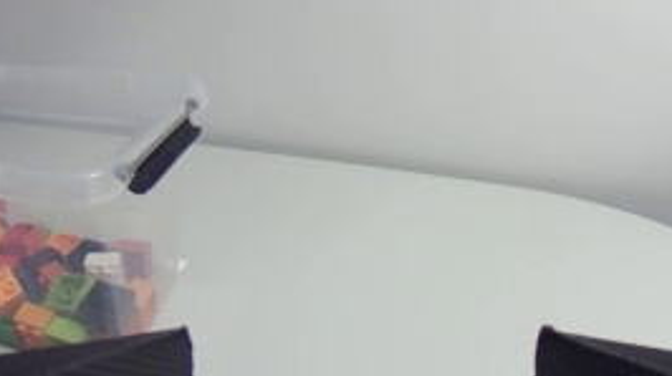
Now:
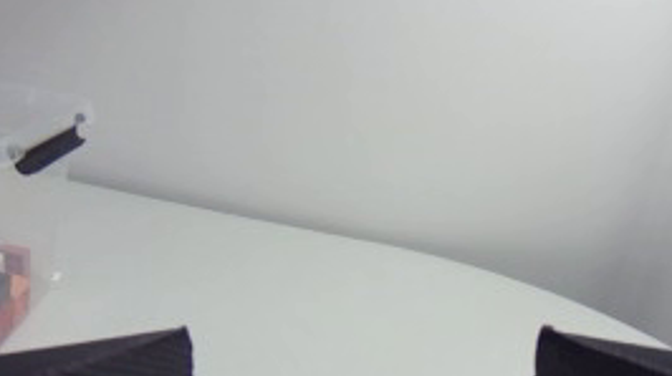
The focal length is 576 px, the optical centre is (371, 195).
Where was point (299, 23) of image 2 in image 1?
out of view
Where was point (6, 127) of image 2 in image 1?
[108, 118]
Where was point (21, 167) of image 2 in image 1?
[134, 188]
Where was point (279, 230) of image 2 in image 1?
[413, 182]
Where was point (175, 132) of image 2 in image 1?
[293, 84]
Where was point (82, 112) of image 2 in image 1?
[193, 96]
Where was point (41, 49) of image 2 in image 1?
[135, 10]
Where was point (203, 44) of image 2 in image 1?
out of view
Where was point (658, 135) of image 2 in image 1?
out of view
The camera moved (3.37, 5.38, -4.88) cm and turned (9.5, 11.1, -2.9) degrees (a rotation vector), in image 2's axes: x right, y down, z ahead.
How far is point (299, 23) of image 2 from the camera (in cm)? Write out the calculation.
Match in image 1: out of view, so can't triangulate
Estimated depth: about 71.2 cm
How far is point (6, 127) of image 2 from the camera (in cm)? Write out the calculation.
Match in image 1: (108, 118)
Lens distortion: too large to triangulate
Estimated depth: about 44.8 cm
